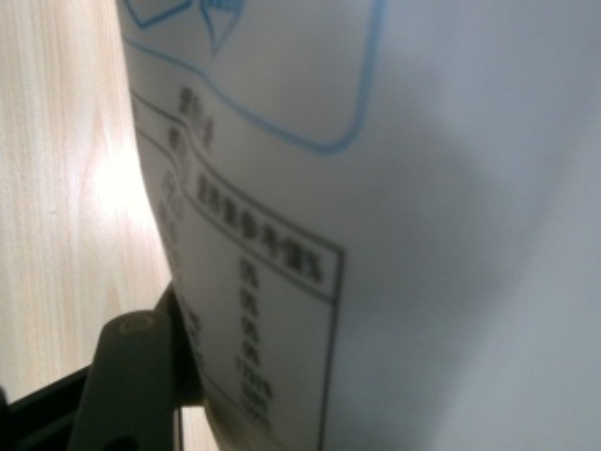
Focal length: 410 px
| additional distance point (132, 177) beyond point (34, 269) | 66 millimetres |
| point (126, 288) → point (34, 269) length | 55 millimetres |
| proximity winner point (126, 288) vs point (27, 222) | point (27, 222) |
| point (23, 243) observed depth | 149 millimetres |
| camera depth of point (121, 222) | 205 millimetres |
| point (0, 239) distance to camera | 140 millimetres |
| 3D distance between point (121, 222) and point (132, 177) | 28 millimetres |
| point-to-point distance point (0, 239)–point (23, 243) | 9 millimetres |
